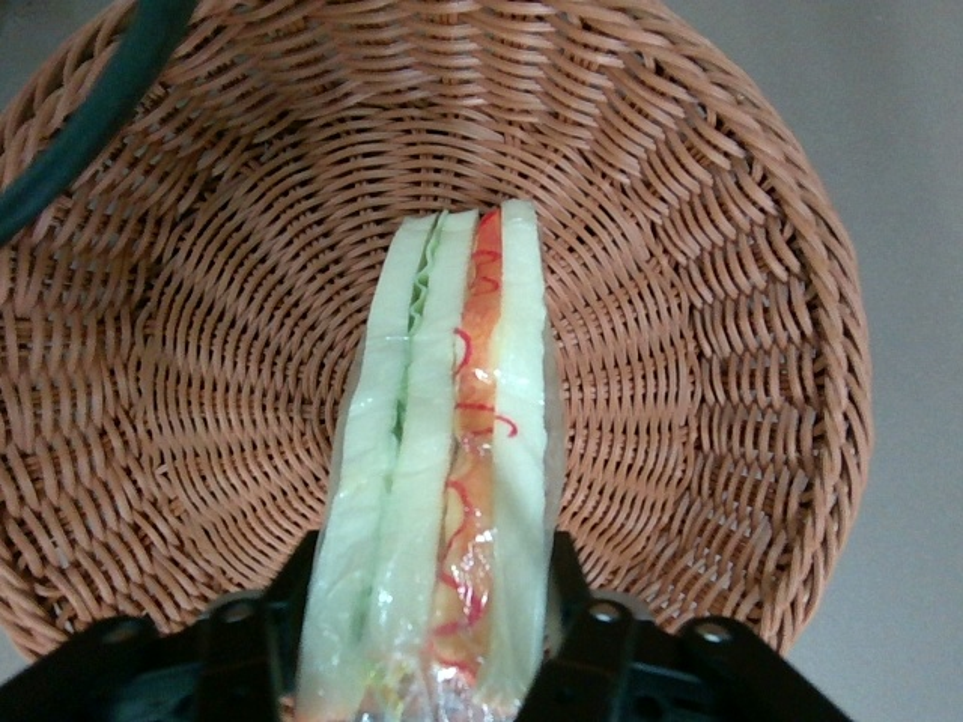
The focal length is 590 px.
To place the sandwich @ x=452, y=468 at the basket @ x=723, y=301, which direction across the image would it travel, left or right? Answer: right
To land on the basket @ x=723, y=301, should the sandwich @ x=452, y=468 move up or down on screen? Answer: up
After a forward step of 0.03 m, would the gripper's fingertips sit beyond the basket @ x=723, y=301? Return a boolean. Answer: false
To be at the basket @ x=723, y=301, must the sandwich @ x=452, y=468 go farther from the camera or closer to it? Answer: farther
